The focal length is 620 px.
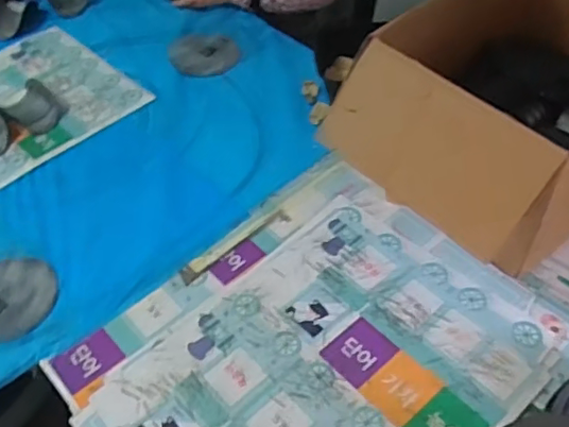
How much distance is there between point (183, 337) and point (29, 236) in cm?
35.0

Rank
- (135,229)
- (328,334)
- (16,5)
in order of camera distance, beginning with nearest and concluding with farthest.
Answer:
(328,334), (135,229), (16,5)

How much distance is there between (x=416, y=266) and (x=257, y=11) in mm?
876

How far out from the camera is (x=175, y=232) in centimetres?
103.4

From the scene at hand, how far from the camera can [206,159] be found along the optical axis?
45.04 inches

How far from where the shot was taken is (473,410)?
2.603ft

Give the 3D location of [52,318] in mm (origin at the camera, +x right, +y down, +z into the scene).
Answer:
(-348, 157, 920)

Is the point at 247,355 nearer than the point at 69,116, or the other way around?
the point at 247,355

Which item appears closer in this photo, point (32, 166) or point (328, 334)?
point (328, 334)

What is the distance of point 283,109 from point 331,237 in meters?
0.35

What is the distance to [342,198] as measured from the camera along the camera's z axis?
3.481ft

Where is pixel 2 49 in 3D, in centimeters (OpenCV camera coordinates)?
(-68.1, -39.6, 147.5)

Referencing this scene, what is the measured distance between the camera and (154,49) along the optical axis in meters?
1.43

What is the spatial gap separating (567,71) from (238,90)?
622 millimetres

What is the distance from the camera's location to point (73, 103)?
4.185 ft

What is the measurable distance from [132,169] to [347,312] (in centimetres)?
50.4

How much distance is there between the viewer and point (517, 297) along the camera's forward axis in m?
0.91

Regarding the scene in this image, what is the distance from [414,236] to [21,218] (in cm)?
67.0

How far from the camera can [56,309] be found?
0.93 metres

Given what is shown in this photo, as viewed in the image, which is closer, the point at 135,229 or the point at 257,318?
the point at 257,318

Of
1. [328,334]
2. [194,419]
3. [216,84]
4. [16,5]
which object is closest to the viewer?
[194,419]

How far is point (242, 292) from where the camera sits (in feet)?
3.05

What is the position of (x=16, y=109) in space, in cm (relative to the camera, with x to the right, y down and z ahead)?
(-55.1, -21.3, 125.7)
